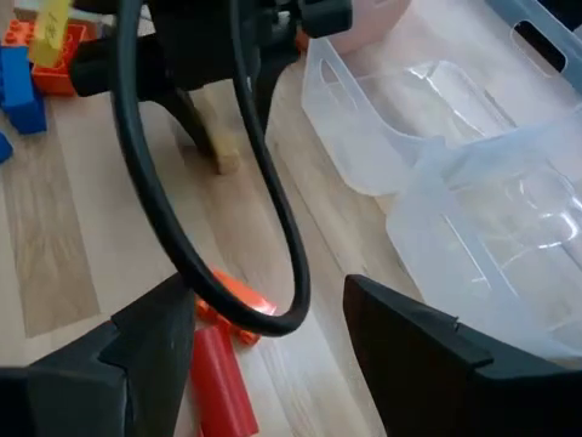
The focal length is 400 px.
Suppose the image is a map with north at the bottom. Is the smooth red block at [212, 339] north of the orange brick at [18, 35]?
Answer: yes
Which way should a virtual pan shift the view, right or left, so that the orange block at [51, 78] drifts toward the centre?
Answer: left
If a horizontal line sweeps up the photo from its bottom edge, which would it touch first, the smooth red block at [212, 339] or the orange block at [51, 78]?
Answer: the smooth red block
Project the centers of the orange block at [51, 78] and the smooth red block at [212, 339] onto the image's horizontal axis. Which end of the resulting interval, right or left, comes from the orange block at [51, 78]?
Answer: left
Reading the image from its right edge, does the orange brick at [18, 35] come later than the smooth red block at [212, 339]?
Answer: yes
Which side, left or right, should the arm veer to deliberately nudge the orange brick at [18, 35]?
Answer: left
